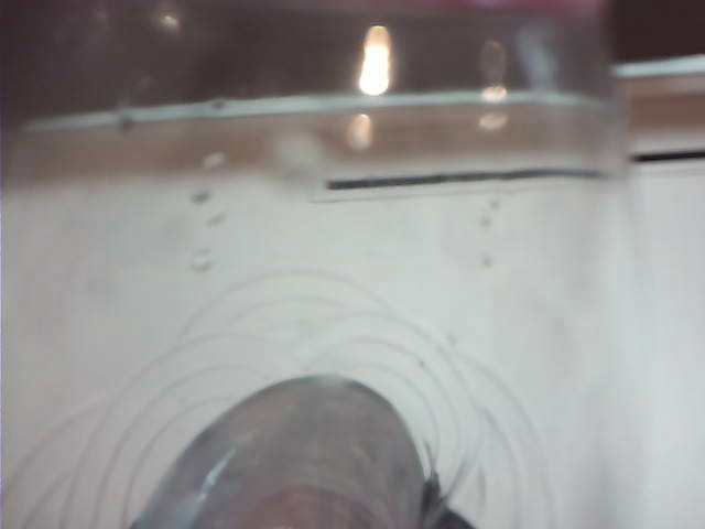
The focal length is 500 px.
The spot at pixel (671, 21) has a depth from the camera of 16.8 inches.
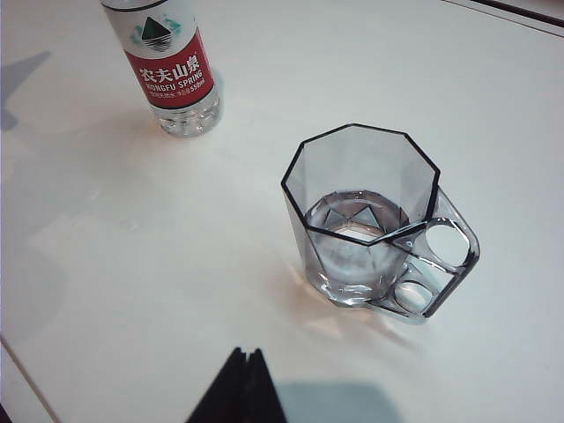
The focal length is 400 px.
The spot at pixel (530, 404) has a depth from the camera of 9.2 inches.
